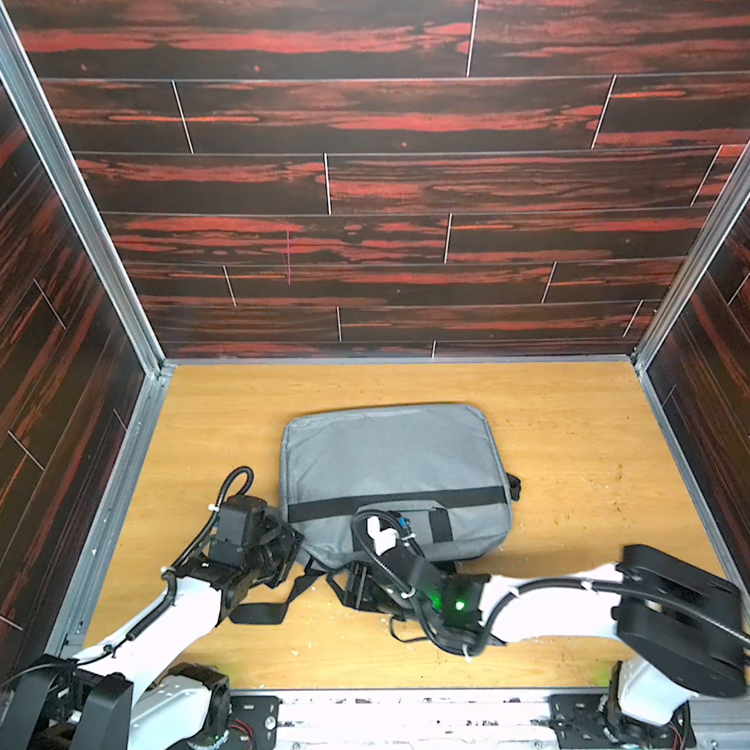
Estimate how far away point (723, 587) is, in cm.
48.1
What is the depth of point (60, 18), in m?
0.731
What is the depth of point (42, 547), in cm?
85.1
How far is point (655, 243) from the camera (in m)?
1.012
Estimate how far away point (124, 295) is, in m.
1.081
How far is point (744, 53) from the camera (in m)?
0.764
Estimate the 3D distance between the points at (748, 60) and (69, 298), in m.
1.185
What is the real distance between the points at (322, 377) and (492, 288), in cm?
43.2
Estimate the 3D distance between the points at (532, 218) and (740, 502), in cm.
65.1
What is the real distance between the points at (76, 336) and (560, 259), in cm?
95.3
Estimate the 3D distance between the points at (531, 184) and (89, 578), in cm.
107.2
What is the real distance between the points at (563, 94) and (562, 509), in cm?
71.0
